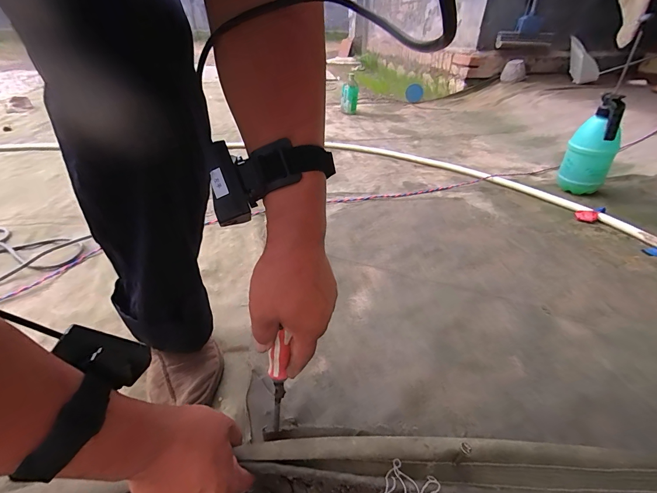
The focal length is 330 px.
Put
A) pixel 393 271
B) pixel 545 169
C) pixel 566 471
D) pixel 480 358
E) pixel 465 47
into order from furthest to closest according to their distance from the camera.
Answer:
pixel 465 47, pixel 545 169, pixel 393 271, pixel 480 358, pixel 566 471

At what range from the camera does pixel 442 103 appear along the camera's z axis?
221.5 cm

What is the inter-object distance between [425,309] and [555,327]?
21.5 centimetres

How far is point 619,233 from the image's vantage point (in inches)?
31.67

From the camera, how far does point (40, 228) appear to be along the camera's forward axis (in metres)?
0.852

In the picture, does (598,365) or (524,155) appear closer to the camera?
(598,365)

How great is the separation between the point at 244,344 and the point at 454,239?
56.1 cm

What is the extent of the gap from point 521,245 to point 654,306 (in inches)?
10.30

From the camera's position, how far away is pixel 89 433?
0.218 meters

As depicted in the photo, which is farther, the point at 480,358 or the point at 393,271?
the point at 393,271

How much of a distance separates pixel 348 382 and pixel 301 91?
397 mm

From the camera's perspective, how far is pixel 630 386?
0.465 metres

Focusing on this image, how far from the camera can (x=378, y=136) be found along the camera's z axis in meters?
1.608

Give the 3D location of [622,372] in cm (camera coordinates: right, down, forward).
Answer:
(43.1, 18.5, 48.7)

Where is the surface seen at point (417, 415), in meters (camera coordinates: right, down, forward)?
(0.117, 0.222, 0.436)

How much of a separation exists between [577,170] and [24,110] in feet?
9.632

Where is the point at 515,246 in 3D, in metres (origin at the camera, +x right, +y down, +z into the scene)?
(0.449, -0.001, 0.795)

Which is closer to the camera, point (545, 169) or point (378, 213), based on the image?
point (378, 213)

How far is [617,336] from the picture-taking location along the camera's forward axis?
54.2cm

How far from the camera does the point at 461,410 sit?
445 mm

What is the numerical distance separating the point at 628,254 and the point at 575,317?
11.64 inches

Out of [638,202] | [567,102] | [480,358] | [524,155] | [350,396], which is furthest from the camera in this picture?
[567,102]

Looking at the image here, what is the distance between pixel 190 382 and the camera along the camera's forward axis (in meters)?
0.453
